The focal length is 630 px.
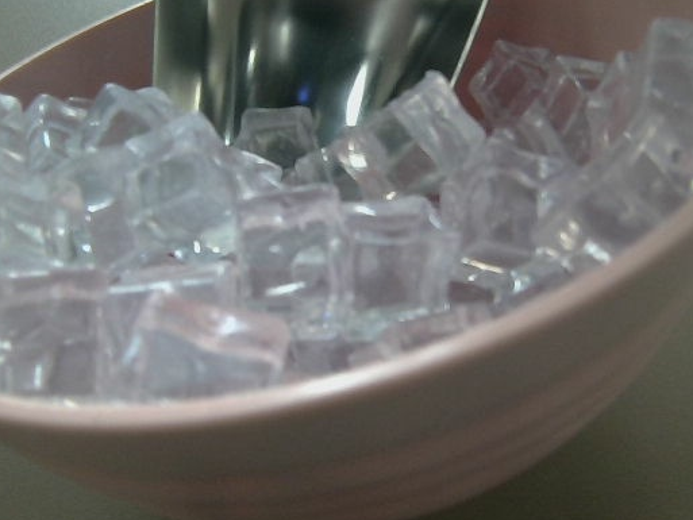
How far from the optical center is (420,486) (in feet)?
0.407

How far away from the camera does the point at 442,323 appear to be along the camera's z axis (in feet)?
0.405

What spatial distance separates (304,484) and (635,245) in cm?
6.6

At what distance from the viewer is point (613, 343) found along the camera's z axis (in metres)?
0.110

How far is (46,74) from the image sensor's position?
0.623ft

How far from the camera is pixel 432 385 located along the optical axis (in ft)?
0.302

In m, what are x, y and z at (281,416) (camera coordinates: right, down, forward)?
(-0.009, 0.022, 0.089)

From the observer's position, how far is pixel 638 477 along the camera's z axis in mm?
195

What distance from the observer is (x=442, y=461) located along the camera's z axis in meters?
0.116

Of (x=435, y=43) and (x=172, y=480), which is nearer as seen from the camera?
(x=172, y=480)

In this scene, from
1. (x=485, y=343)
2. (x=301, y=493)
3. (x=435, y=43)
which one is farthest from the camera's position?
(x=435, y=43)

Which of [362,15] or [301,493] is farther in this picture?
[362,15]

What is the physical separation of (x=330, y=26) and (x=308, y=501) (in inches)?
5.57

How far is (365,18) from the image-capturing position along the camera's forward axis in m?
0.193

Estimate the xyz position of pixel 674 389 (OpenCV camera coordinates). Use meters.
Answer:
(0.108, 0.043, 0.207)

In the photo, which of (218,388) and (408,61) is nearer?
(218,388)

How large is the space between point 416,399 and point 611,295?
0.033 m

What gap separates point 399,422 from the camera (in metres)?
0.098

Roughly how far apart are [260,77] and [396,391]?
0.459 feet

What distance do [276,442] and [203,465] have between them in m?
0.013

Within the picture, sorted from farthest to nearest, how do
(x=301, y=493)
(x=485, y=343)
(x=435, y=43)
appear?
(x=435, y=43), (x=301, y=493), (x=485, y=343)

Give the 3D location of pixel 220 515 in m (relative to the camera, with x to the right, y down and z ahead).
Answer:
(-0.024, 0.048, 0.121)
